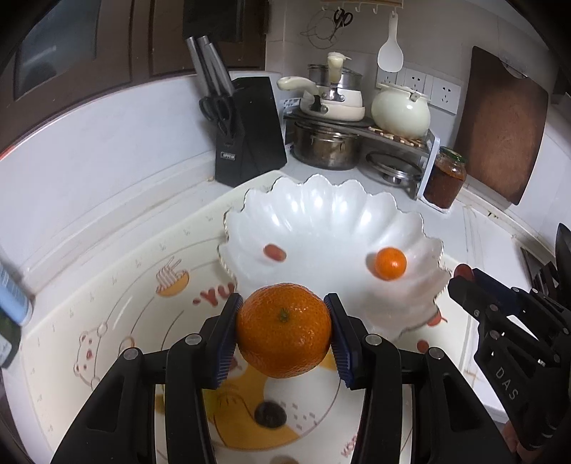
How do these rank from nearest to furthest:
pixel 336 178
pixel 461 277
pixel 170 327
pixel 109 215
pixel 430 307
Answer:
pixel 461 277, pixel 430 307, pixel 170 327, pixel 109 215, pixel 336 178

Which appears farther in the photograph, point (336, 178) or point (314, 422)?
point (336, 178)

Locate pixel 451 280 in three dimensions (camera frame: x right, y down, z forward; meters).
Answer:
(0.127, 0.028, 0.128)

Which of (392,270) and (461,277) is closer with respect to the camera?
(461,277)

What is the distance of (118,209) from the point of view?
0.33 m

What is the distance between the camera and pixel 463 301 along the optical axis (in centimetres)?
11.0

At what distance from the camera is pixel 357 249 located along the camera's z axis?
0.32 meters

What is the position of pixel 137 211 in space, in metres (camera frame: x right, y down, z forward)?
(-0.293, -0.063, 0.370)

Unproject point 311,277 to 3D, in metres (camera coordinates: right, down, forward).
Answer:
(0.037, 0.046, 0.280)

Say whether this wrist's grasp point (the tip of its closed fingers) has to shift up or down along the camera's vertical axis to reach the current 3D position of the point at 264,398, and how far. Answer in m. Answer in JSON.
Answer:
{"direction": "down", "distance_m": 0.116}

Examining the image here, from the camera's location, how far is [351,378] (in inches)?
2.44

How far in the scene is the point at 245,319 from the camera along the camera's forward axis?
0.09 meters

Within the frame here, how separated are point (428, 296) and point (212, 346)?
0.23 m

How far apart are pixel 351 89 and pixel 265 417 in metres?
0.63

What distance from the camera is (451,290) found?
127mm

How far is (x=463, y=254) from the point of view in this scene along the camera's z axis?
33.5 centimetres

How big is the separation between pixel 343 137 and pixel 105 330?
606 millimetres

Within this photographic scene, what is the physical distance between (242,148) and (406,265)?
1.151 ft

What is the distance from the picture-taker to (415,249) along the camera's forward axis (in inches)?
11.00

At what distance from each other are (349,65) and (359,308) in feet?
2.27

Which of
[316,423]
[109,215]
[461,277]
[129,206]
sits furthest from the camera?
[129,206]

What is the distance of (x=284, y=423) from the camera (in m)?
0.15

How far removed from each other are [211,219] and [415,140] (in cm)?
51.7

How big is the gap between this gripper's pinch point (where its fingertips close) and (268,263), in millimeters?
159

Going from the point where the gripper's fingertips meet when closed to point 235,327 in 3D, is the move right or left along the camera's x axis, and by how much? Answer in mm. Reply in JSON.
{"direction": "left", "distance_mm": 21}

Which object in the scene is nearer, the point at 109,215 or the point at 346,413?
the point at 346,413

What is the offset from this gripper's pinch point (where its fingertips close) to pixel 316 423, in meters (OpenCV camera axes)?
(0.032, 0.137, 0.024)
